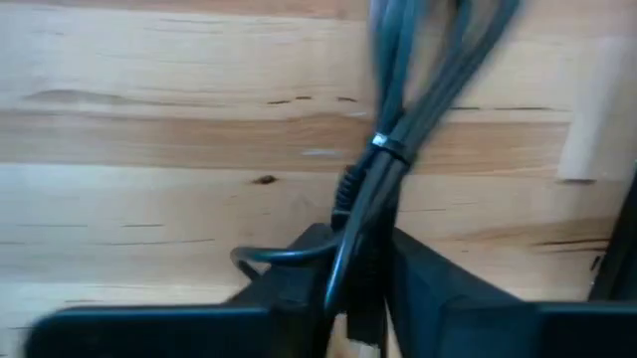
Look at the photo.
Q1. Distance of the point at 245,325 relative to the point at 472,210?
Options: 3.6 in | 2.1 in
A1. 3.6 in

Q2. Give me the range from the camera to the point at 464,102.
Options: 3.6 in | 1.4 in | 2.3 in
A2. 3.6 in

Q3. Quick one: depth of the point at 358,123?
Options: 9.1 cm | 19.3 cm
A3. 9.1 cm

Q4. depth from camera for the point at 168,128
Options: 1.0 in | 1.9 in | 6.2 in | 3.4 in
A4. 3.4 in

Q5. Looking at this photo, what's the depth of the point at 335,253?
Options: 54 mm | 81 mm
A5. 81 mm

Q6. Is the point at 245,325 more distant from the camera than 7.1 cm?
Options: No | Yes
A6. No

